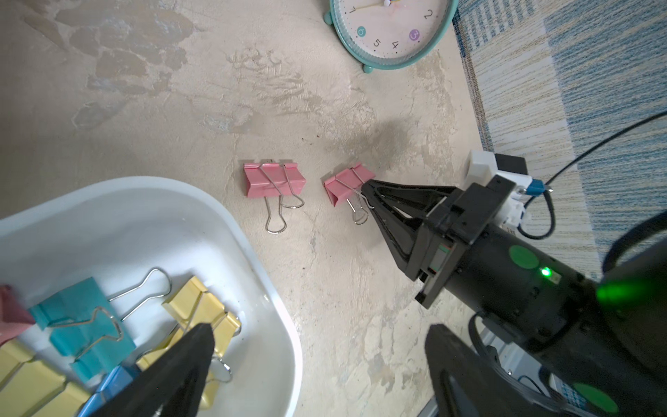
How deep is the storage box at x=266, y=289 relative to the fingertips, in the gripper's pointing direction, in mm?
41

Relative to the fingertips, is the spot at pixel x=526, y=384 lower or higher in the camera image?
lower

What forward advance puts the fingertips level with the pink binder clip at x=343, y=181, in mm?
166

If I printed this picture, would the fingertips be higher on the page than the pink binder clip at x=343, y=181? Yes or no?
no

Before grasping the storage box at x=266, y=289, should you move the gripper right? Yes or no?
no

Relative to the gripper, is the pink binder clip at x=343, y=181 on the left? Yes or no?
no

